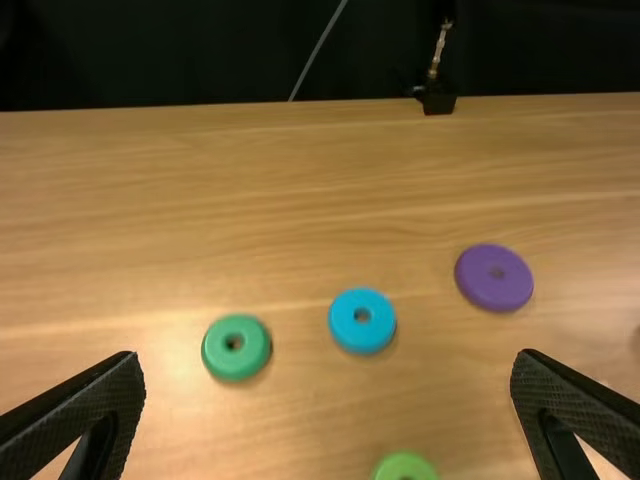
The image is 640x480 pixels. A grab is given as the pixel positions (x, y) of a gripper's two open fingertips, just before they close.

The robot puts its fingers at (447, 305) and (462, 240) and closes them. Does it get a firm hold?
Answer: No

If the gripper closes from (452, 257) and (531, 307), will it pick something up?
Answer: Yes

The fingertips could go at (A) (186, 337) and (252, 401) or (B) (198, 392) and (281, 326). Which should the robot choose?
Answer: B

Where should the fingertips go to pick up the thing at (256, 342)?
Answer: [[191, 367], [279, 335]]

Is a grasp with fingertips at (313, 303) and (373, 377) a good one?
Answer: No

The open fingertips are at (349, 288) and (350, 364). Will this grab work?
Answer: Yes

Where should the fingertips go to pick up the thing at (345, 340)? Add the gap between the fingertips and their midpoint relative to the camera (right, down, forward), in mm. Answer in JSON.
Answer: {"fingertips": [[318, 311], [403, 337]], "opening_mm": 82, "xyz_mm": [34, 80, 365]}

